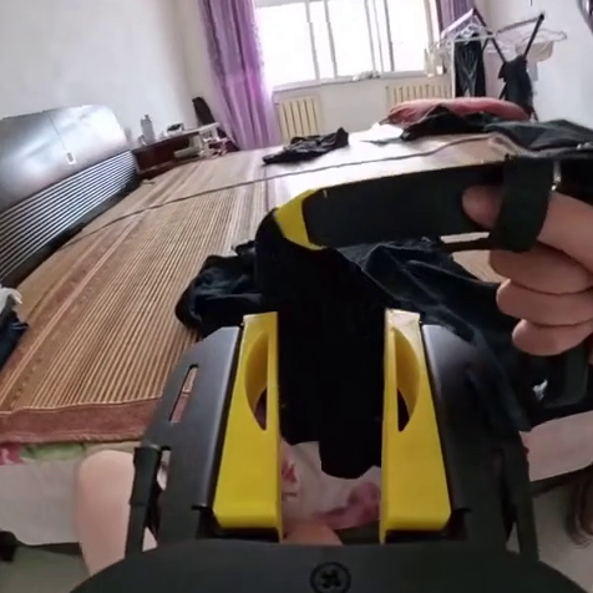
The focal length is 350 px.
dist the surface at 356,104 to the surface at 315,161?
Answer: Approx. 163.5 inches
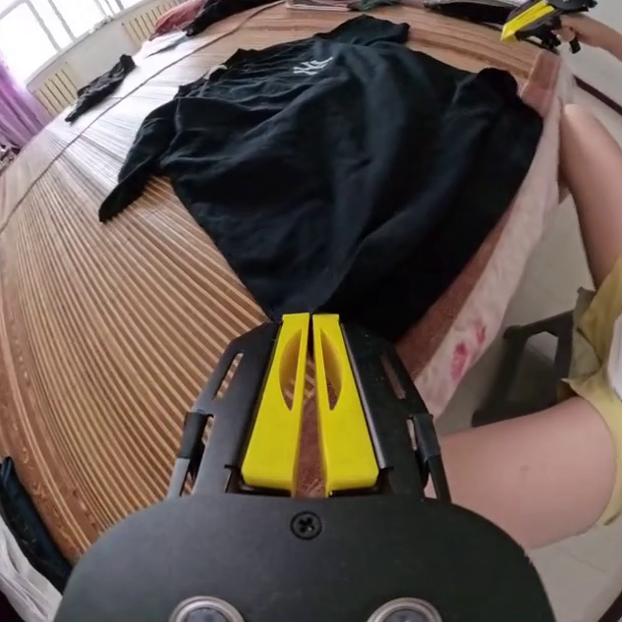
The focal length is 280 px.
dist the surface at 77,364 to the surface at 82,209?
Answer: Approx. 15.7 inches
